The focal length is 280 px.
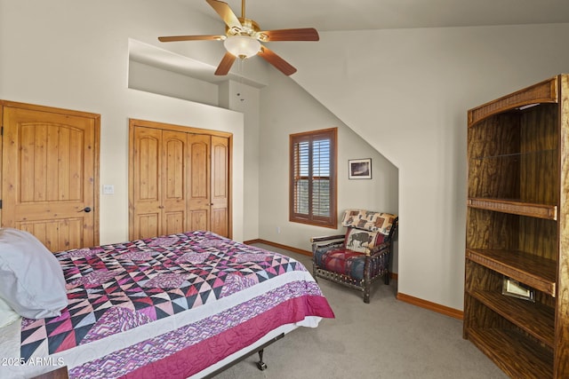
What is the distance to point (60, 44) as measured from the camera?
120 inches

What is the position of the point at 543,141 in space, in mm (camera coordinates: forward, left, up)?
(2145, -1993, 369)

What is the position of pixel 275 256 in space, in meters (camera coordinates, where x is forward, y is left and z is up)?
(2.32, 0.08, -0.56)

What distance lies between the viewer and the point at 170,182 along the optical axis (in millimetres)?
4070

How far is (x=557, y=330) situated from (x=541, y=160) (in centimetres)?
124

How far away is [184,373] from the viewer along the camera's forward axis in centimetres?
151

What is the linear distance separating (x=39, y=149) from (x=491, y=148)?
4455mm

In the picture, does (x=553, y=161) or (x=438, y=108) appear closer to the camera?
(x=553, y=161)

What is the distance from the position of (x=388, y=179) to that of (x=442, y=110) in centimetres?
131

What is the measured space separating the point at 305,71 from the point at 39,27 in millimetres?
3036

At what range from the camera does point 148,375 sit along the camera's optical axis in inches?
54.5

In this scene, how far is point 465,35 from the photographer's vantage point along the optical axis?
2.73m

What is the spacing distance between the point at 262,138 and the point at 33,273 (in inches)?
193

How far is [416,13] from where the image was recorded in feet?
8.92

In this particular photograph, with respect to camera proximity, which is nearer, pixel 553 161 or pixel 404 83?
pixel 553 161

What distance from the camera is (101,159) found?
3.39m

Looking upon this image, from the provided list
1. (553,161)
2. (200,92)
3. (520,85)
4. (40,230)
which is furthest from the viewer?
(200,92)

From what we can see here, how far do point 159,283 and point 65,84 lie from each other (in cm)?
274

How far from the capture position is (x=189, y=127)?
4.24 meters

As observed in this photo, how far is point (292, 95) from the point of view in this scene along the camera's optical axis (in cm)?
527

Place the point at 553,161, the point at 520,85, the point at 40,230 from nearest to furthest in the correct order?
the point at 553,161 < the point at 520,85 < the point at 40,230

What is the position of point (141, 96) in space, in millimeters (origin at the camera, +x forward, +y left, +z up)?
(3699, 1893, 1238)

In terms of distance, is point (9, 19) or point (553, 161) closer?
point (553, 161)
